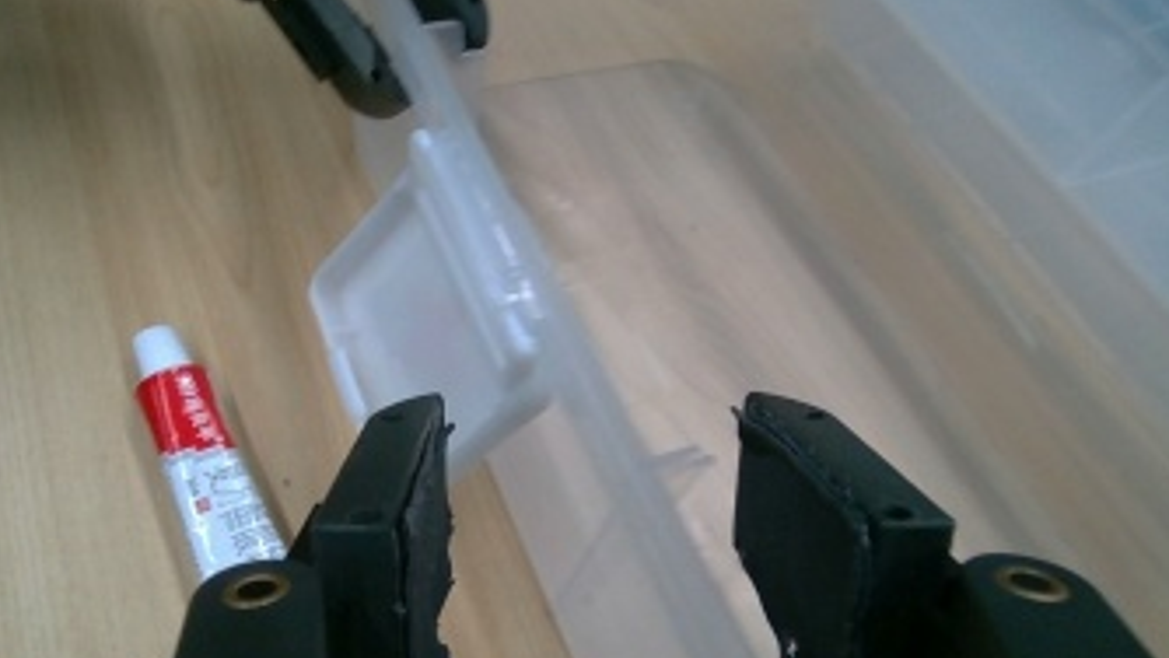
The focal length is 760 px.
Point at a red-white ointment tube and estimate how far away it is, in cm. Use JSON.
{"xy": [215, 495], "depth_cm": 20.3}
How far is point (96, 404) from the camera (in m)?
0.230
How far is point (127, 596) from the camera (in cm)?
20.4
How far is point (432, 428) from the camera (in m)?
0.091
